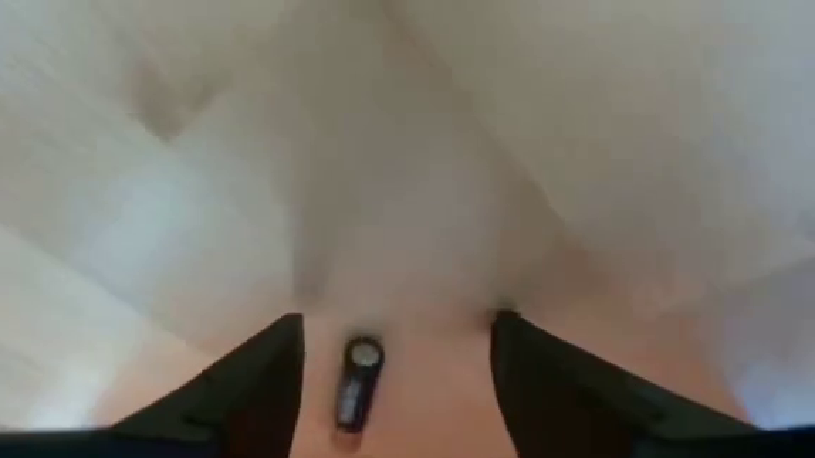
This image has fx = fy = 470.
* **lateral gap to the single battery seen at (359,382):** 0.4 inches to the left
